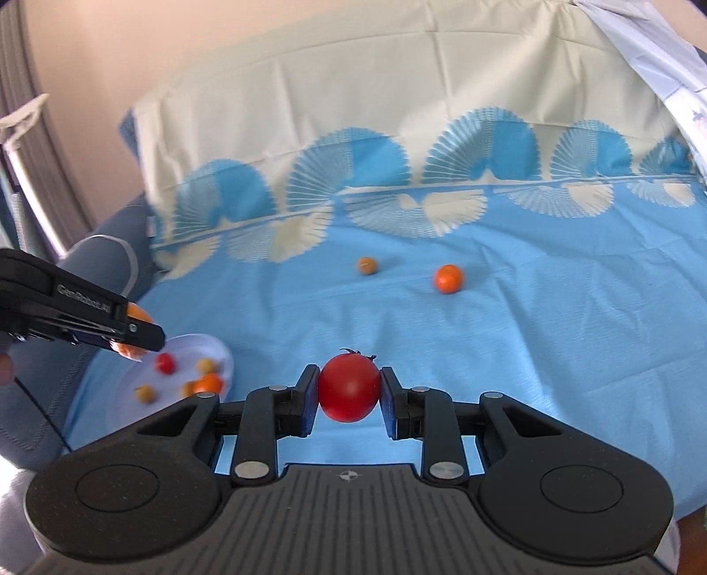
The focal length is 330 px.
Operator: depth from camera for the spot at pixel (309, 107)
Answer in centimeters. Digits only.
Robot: 57.8
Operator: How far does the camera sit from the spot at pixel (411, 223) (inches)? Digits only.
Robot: 22.0
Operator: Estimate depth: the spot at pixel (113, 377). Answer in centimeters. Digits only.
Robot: 42.7
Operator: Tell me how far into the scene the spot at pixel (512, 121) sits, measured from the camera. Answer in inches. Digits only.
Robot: 20.3
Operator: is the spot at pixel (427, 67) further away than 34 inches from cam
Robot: nope
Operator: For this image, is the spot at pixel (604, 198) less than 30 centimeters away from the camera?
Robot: nope
